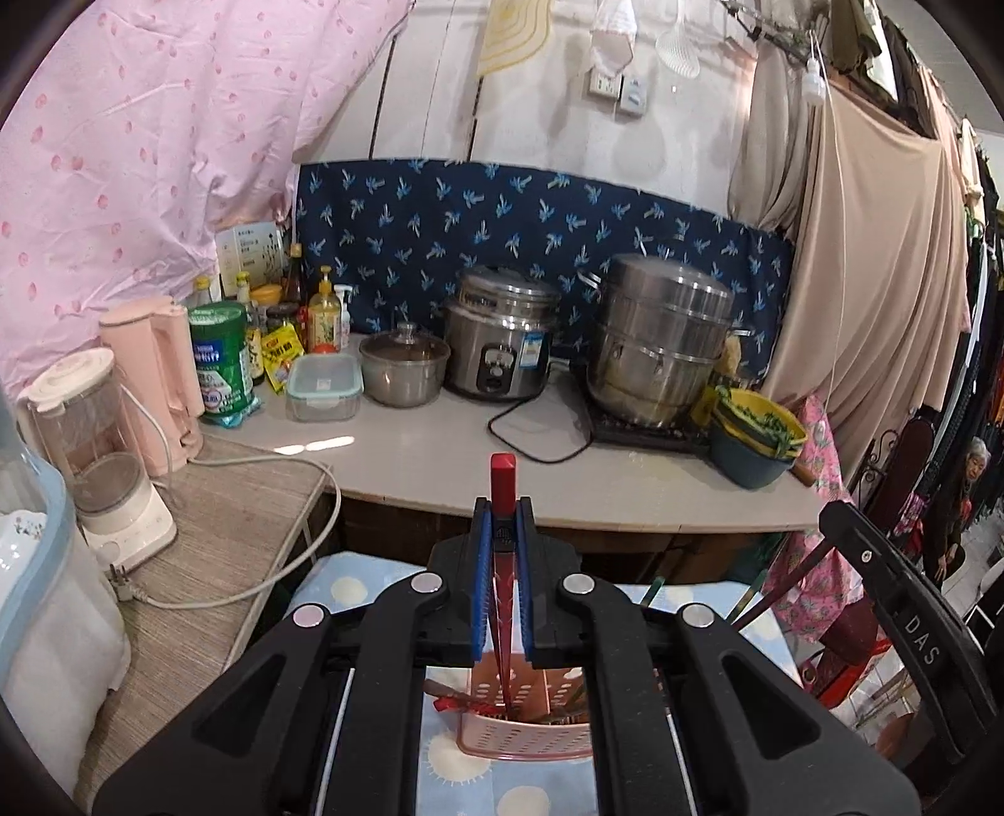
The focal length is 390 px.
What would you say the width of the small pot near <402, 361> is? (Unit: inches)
6.6 in.
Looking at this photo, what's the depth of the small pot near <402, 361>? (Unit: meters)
0.701 m.
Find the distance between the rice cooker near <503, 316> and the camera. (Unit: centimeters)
73.6 cm.
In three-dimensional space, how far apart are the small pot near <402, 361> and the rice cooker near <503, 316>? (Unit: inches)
8.4 in.
